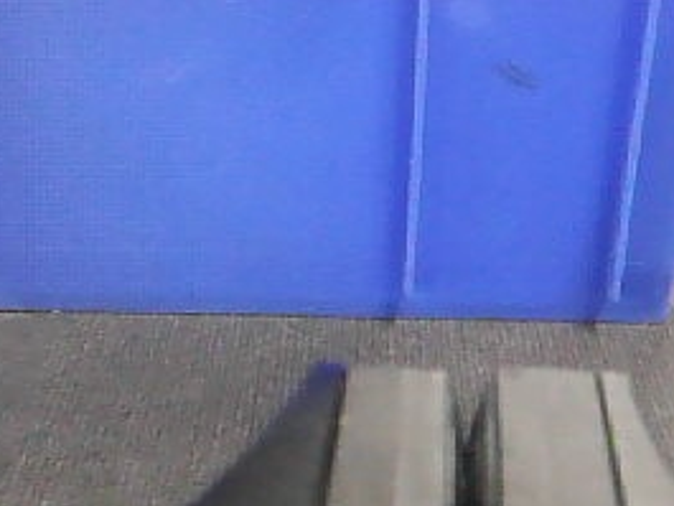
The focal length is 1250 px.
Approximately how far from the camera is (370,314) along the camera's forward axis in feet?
1.310

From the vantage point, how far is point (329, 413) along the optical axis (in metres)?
0.112

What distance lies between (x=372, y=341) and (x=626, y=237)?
85 millimetres

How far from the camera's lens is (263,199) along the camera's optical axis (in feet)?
1.237

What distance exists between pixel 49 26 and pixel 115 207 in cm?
5.8

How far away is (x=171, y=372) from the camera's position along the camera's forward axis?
0.368 metres

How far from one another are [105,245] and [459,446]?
289mm

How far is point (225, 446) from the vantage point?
338mm

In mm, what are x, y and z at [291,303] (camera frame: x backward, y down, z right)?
(-396, 16, -14)

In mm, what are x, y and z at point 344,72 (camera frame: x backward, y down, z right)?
(-357, -52, 2)

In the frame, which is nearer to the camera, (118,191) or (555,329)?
(118,191)

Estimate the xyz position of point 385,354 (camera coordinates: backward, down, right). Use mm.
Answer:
(-381, 31, 15)

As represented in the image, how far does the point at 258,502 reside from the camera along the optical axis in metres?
0.097

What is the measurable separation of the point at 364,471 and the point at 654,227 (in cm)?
30.4

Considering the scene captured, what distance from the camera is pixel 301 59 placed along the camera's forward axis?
355mm

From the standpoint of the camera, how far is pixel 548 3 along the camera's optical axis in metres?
0.349

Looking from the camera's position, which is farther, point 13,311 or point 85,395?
point 13,311

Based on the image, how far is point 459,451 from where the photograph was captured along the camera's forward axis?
10.5cm

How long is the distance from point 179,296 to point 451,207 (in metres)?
0.088

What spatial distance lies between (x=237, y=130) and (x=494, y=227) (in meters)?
0.085
